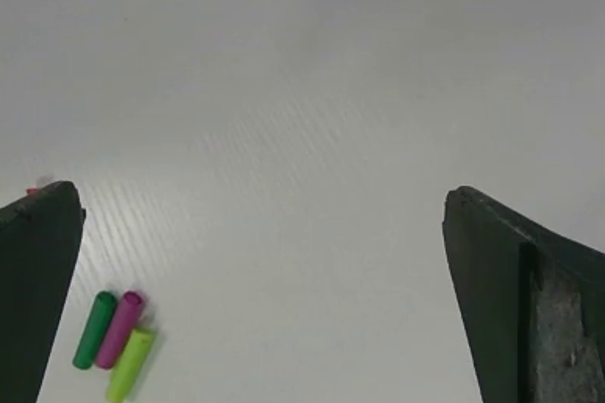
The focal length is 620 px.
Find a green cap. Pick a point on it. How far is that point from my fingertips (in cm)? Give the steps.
Where the fingertips would meet: at (272, 191), depth ≈ 14.9 cm
Green cap: at (139, 344), depth ≈ 32.5 cm
Ahead = object depth − fingertip depth = 32.5 − 14.9 = 17.6 cm
Right of the fingertips ≈ -7.4 cm
Down from the fingertips ≈ 10.1 cm
Distance = √(ahead² + right² + down²) = √(17.6² + (-7.4)² + 10.1²) = 21.6 cm
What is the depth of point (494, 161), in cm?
29.5
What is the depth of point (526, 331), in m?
0.099
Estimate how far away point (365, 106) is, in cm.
31.7
